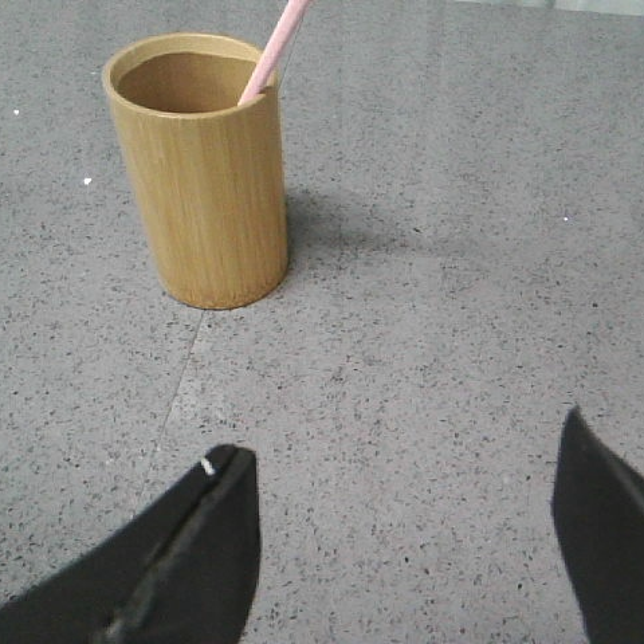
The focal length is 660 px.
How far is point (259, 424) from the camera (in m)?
0.344
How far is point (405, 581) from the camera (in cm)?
29.6
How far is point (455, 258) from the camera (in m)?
0.436
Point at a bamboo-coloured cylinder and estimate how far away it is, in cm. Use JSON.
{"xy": [201, 154], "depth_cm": 31.2}
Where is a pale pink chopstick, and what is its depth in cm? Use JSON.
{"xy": [289, 23], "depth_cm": 28.5}
